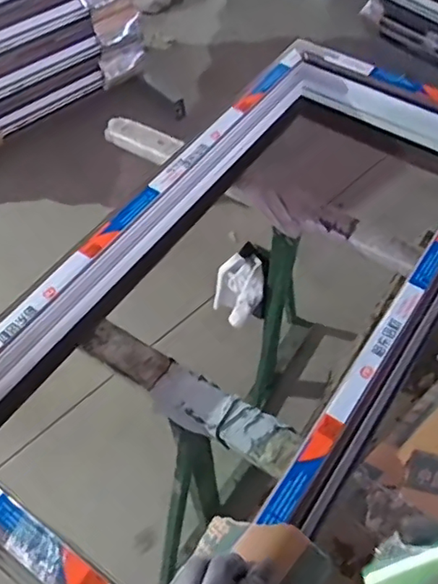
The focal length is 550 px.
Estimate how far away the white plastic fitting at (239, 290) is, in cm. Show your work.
Endpoints: (247, 255), (238, 328)
Physical size: about 16.7 cm
Size in the image = sqrt((247 - 238)^2 + (328 - 255)^2) = 74 px
Distance = focal length * physical size / size in the image = 550 * 16.7 / 74 = 124.1 cm
